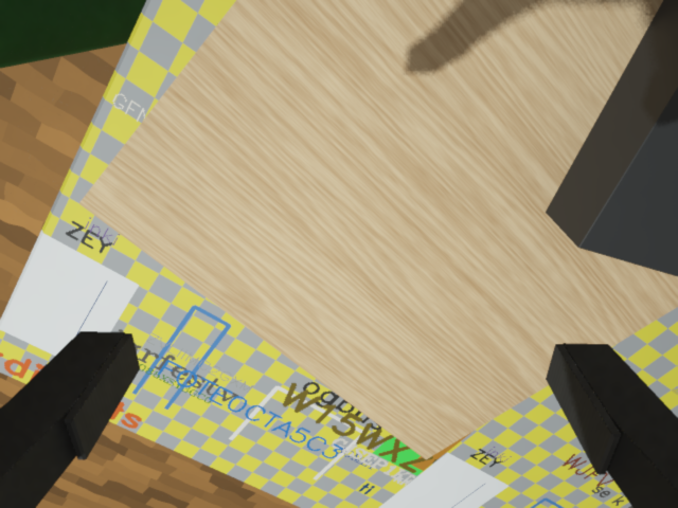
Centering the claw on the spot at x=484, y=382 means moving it 0.087 m right and 0.140 m down.
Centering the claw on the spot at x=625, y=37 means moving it 0.118 m right and 0.056 m up.
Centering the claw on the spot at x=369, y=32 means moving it 0.009 m right and 0.058 m up.
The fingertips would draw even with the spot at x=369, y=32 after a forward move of 0.141 m.
